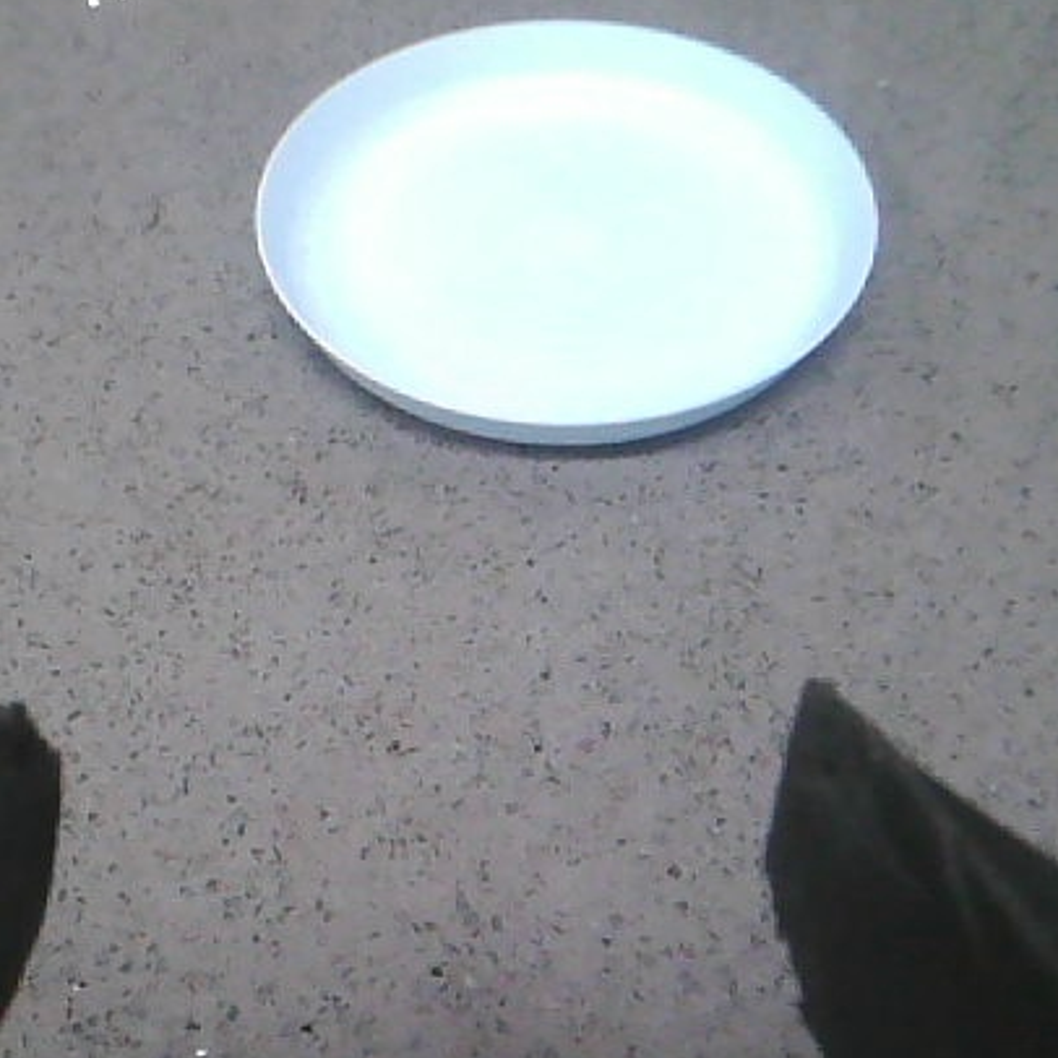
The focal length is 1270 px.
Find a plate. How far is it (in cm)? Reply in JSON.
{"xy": [556, 230], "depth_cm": 40.7}
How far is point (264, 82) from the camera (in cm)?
46.3
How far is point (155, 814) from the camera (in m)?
0.29
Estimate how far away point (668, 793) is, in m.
0.29
